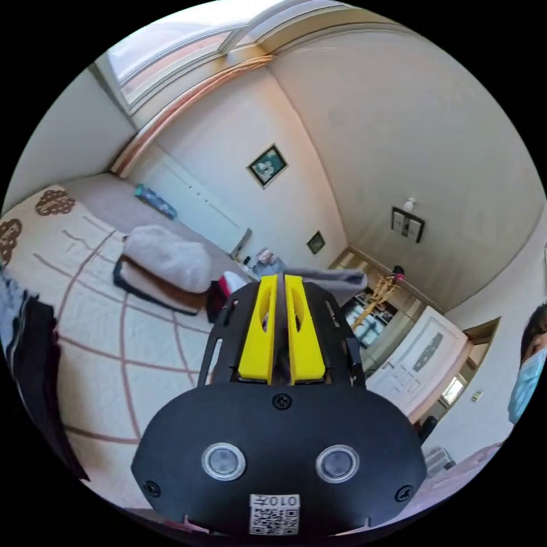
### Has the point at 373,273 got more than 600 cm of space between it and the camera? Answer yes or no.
no

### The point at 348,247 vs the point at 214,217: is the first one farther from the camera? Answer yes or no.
yes

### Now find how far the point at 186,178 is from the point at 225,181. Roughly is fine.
55 cm

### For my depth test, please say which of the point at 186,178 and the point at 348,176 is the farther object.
the point at 348,176

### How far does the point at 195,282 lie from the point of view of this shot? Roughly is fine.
55 cm

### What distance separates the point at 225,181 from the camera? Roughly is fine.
196 cm

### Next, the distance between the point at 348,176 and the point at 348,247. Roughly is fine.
240 cm

